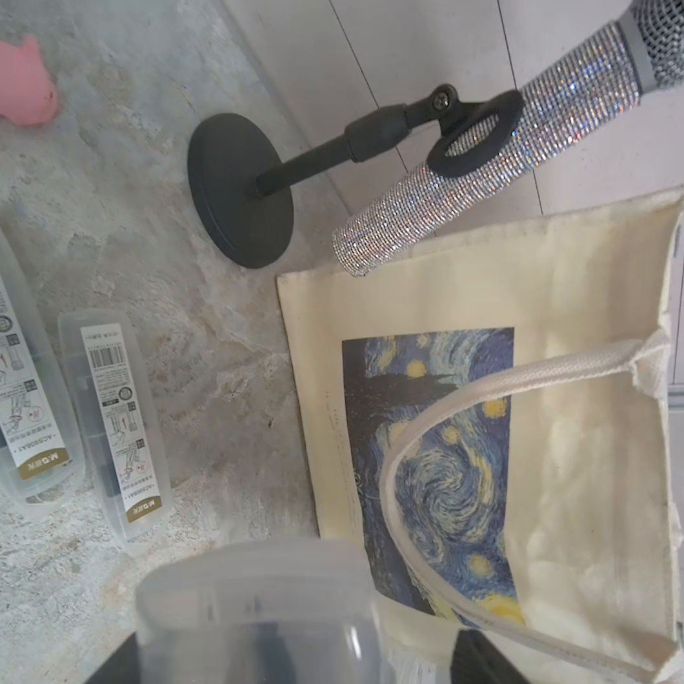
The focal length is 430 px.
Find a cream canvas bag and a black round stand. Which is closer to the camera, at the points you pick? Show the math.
Cream canvas bag: pixel (504, 301), depth ≈ 28.9 cm
Black round stand: pixel (246, 221), depth ≈ 34.8 cm
Compare the depths: 28.9 < 34.8
Closer to the camera: cream canvas bag
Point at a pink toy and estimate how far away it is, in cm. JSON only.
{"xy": [0, 73], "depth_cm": 20.9}
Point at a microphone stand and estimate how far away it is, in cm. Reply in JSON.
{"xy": [242, 180], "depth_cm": 34.5}
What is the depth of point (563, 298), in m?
0.268
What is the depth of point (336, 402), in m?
0.386
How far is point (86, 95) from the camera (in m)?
0.262
